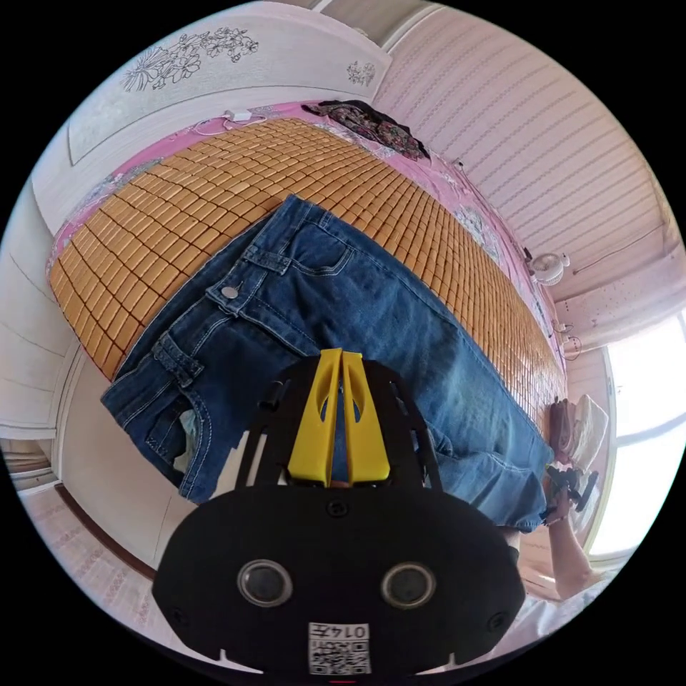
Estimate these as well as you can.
**quick q: the point at (369,224) under 30 inches from the cam?**
Yes

**What's the length of the vector from the point at (180,310) to the point at (479,221)?**
49.9 inches

**Could you estimate how far the point at (261,219) is from the camera?**
10.8 inches

